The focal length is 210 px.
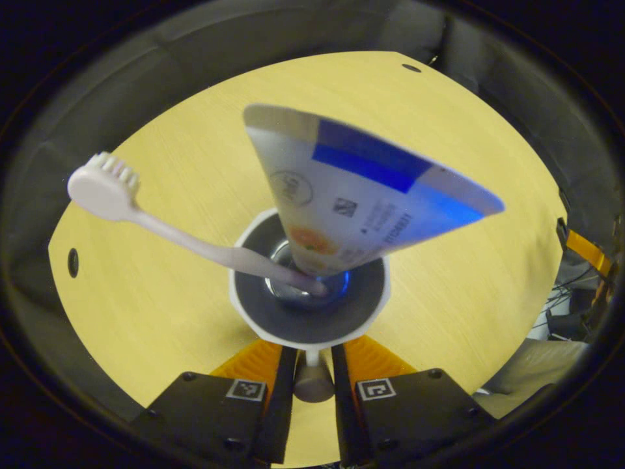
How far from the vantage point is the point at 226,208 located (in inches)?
8.72

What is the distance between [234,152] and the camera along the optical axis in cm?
23.5

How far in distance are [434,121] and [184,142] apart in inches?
16.35

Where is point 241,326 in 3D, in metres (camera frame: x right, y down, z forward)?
(-0.076, 0.114, 0.195)

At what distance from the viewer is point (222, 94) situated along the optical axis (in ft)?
0.833

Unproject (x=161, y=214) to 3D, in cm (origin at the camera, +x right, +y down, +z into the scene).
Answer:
(-19.9, -3.0, 21.8)

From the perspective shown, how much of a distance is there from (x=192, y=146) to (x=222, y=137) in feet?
0.163

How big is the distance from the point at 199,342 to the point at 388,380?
219 mm

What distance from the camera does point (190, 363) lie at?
177 millimetres

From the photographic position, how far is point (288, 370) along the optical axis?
8.0 cm

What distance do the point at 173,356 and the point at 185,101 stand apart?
0.469 m

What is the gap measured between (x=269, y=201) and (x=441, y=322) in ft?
0.865

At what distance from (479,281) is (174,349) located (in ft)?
1.350

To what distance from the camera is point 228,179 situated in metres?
0.228

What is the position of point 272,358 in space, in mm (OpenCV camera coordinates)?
(-20, 74, 89)

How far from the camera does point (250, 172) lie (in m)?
0.230

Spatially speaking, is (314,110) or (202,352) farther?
(314,110)

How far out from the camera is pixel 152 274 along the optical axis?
0.661ft

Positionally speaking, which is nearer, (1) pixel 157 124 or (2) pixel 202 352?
(2) pixel 202 352

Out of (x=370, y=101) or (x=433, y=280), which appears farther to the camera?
(x=370, y=101)

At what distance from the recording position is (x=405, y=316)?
19.6cm
